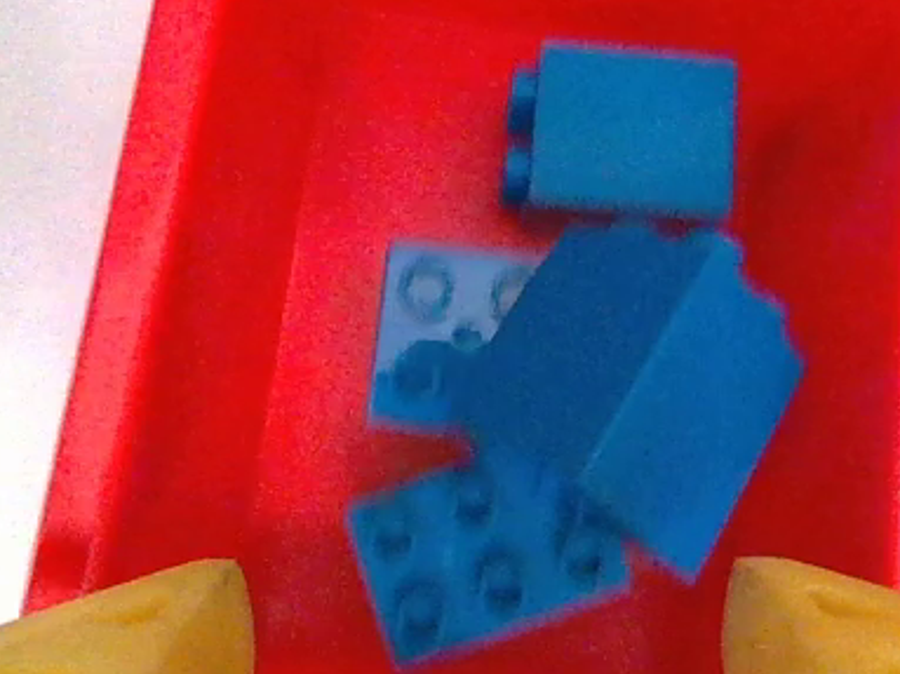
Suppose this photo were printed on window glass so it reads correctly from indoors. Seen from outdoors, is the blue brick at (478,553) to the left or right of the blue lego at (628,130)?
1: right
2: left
1
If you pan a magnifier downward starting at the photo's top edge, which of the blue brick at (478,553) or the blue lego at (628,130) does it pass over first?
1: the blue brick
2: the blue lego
2
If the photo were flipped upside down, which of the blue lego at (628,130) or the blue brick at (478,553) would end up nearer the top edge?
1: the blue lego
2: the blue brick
2
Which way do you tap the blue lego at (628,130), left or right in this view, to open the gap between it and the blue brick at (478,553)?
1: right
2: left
1
